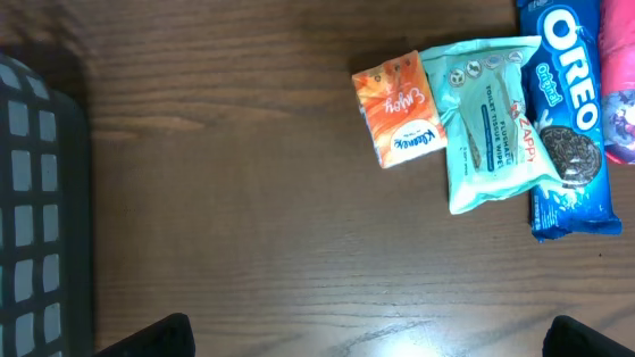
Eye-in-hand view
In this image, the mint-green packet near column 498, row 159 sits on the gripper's right.
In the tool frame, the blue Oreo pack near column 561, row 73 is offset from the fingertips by fourteen centimetres right, four centimetres up and twenty centimetres forward.
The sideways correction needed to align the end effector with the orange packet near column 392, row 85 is two centimetres right.
